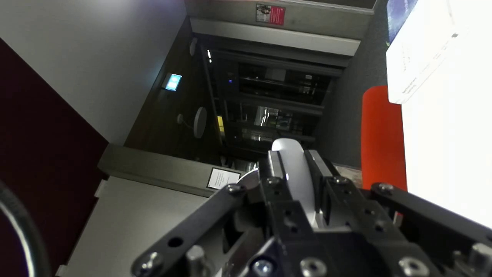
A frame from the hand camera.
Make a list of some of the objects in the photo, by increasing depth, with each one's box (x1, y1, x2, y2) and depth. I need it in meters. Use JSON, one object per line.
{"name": "white box", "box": [386, 0, 464, 104], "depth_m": 0.570}
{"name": "red chair", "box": [361, 86, 407, 191], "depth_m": 0.787}
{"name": "white paper sign", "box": [207, 168, 240, 189], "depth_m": 2.680}
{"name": "red poster", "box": [256, 4, 285, 25], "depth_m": 3.800}
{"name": "round white lamp", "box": [177, 107, 207, 138], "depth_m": 4.271}

